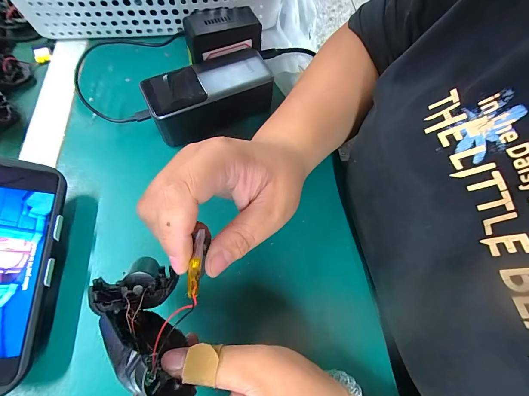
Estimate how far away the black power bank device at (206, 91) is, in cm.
29.9
